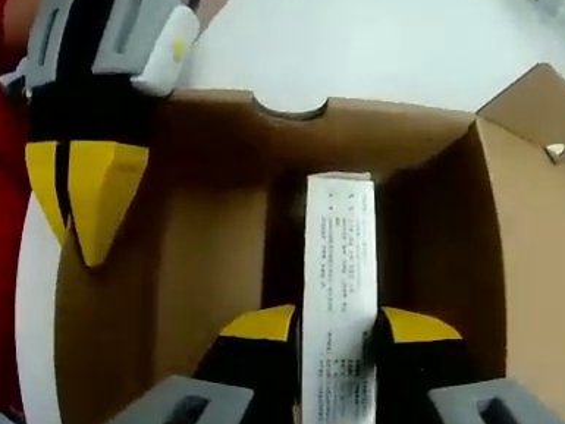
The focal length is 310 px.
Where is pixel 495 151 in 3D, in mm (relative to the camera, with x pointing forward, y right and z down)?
(99, 84, -22)

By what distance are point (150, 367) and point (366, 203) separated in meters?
0.15

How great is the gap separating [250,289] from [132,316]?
69 millimetres

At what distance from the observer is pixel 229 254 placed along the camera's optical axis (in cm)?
17.9

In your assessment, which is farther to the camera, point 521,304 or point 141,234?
point 141,234

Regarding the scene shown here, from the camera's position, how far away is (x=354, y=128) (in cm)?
11.3

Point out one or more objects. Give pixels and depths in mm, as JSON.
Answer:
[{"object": "open brown cardboard shoe box", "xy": [524, 241], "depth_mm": 91}, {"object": "white printed label", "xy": [338, 256], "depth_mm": 127}, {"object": "white table", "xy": [377, 6], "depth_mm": 249}]

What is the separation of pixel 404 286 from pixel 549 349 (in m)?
0.09

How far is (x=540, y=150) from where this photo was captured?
0.12m

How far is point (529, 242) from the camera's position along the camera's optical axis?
0.09 metres

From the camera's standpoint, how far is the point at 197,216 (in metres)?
0.18

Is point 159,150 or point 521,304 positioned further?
point 159,150

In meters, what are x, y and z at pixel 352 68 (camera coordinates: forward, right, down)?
(0.222, 0.055, -0.115)

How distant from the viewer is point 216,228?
0.600 feet

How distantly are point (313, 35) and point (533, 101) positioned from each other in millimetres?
196

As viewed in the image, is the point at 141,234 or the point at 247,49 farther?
the point at 247,49

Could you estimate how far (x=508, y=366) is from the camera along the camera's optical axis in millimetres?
74

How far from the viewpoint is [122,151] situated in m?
0.09
